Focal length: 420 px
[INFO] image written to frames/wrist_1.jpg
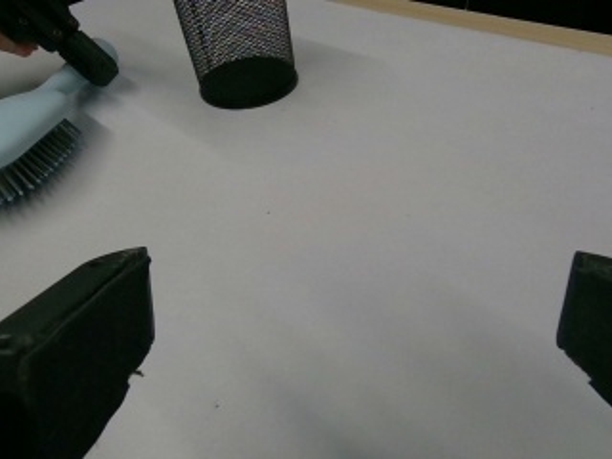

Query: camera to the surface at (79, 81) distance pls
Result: It's 34.9 centimeters away.
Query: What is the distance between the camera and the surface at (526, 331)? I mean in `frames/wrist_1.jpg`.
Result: 16.9 centimeters from the camera.
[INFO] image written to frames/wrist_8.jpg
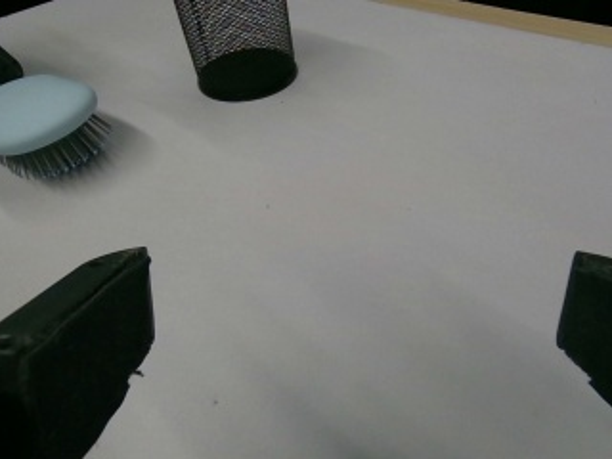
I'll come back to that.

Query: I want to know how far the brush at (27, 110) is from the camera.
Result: Roughly 26.8 centimeters.
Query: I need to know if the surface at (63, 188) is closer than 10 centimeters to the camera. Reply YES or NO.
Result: NO.
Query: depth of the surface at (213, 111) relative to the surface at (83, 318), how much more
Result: Roughly 24.9 centimeters.
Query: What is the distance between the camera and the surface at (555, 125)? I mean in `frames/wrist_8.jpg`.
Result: Looks like 25.5 centimeters.
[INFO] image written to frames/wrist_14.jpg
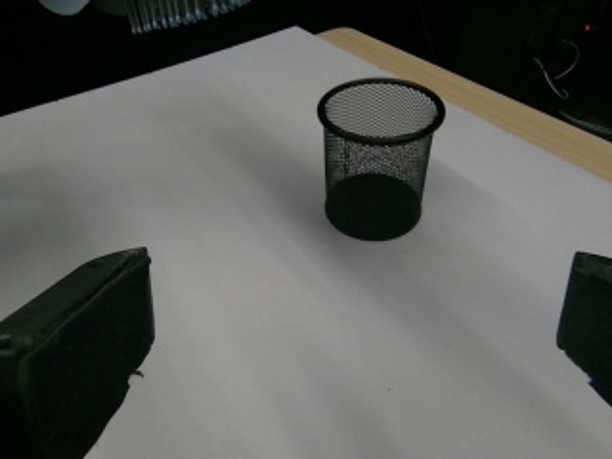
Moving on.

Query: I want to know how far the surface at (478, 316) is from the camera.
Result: Estimated at 28.1 centimeters.
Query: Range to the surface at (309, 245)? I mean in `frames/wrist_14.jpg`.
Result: Its depth is about 33.6 centimeters.
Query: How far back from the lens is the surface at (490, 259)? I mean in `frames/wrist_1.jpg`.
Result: It's 19.7 centimeters away.
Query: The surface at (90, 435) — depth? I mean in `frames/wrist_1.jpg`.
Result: Maybe 6.7 centimeters.
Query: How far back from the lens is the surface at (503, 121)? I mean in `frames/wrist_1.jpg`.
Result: Estimated at 27.3 centimeters.
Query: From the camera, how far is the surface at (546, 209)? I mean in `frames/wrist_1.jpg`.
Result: Around 21.4 centimeters.
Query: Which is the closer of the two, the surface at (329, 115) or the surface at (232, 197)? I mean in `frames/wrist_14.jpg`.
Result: Closer: the surface at (329, 115)
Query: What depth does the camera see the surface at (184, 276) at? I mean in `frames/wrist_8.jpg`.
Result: That's 20.7 centimeters.
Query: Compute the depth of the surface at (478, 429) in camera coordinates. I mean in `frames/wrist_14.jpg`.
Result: Somewhere near 23.1 centimeters.
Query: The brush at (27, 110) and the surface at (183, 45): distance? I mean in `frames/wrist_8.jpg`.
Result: Around 18.4 centimeters.
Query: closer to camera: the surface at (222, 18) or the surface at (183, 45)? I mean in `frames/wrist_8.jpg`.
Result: Closer: the surface at (222, 18)
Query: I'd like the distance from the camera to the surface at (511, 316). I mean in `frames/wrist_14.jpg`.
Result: Looks like 27.9 centimeters.
